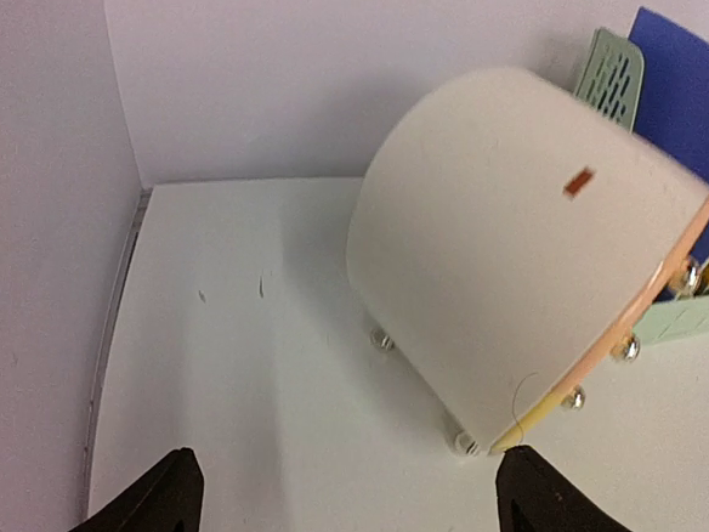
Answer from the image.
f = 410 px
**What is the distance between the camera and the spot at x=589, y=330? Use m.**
The spot at x=589, y=330 sits about 0.164 metres away.

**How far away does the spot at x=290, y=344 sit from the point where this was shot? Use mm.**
Roughly 385 millimetres from the viewpoint.

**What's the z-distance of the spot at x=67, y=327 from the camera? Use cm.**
Maybe 30.2 centimetres.

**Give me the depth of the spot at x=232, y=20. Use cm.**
Its depth is about 39.4 centimetres.

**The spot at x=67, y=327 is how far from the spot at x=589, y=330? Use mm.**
Roughly 385 millimetres in a straight line.

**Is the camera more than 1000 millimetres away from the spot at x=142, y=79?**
No.

